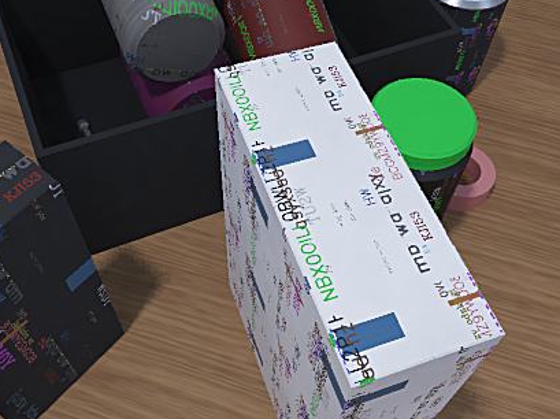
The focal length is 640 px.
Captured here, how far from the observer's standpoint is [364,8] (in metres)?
0.570

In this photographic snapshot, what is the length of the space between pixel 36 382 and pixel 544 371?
33.9cm

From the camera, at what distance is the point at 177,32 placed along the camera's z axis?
0.429 meters

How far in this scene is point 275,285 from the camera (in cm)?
29.5

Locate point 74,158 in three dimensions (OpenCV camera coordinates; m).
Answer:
(-0.126, -0.031, 0.395)

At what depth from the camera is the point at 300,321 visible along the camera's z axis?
0.865 ft

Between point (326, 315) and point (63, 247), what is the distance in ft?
0.545

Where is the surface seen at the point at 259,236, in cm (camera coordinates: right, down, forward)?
(-1.0, 1.3, 30.1)

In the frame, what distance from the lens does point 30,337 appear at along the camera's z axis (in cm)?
35.2

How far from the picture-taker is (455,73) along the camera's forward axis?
1.798 ft

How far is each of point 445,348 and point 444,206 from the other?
0.220 metres

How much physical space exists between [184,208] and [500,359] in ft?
0.837

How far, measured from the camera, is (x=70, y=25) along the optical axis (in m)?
0.551

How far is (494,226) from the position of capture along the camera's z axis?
20.08 inches

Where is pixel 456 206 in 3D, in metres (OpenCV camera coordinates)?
(0.142, -0.003, 0.512)

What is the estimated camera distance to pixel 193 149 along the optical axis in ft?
1.430
